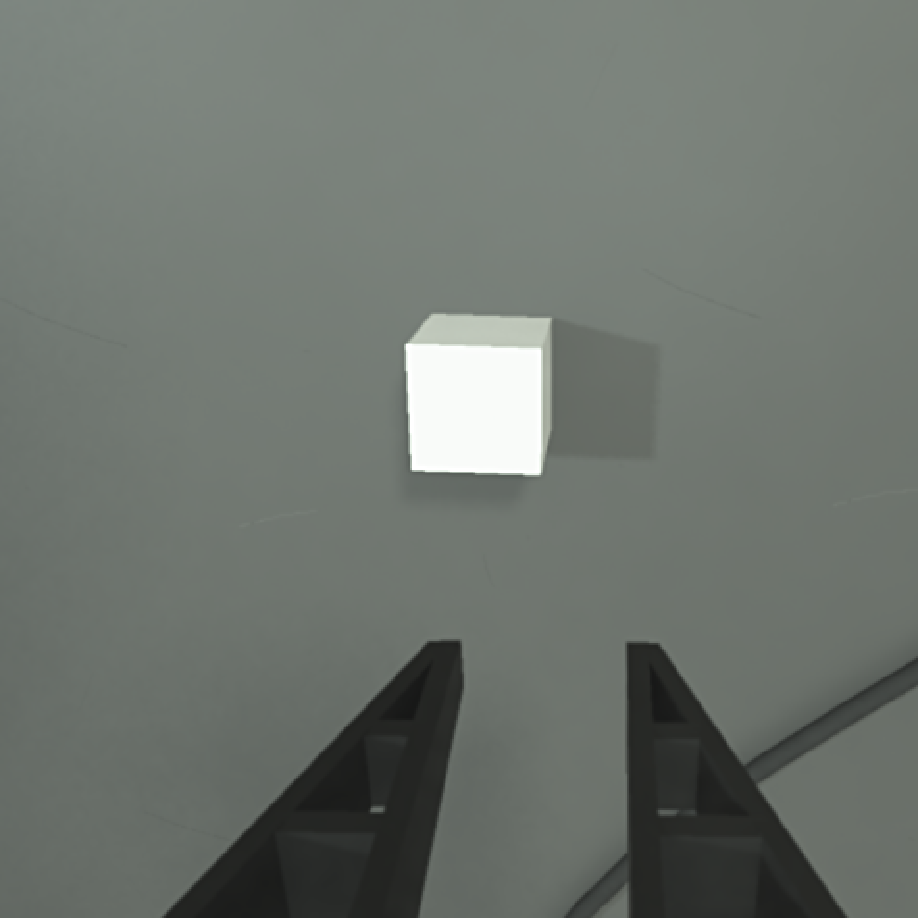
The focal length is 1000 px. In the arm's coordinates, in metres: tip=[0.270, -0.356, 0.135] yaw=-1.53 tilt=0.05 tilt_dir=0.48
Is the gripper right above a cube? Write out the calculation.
Cube: pixel (480, 393)
Going straight down, the gripper lands at: (584, 414)
Offset right in the image ~ -0.022 m
Offset up in the image ~ 0.015 m
Image right, in the arm's axes = (cos(yaw), sin(yaw)) = (cos(-1.53), sin(-1.53)) = (0.041, -0.999)
Image up, in the arm's axes = (-sin(yaw), cos(yaw)) = (0.999, 0.041)
Move = offset right * image right + offset up * image up = -0.022 * (0.041, -0.999) + 0.015 * (0.999, 0.041) = (0.014, 0.023) m
Target = tip + move = (0.270, -0.356) + (0.014, 0.023) = (0.284, -0.333) m
Length of the move = sqrt(0.014**2 + 0.023**2) = 0.027 m
Lined up (within 0.02 m)? 0.027 >= 0.02, so no
